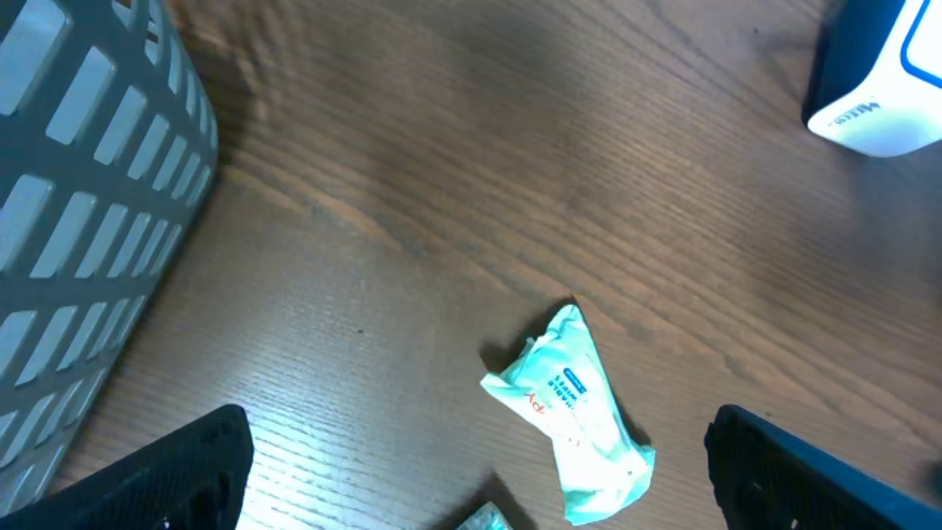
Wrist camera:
Left or right: which way must the jaws travel to line up with the cream snack bag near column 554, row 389? Reply in plain English.

It's right for the cream snack bag.

The grey basket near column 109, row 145: nearer than 6.2 cm to the end effector's fingertips? Reply YES or NO.

NO

Would a 7 cm advance of the TCP along its approach vector fall short of the cream snack bag? Reply YES or NO.

YES

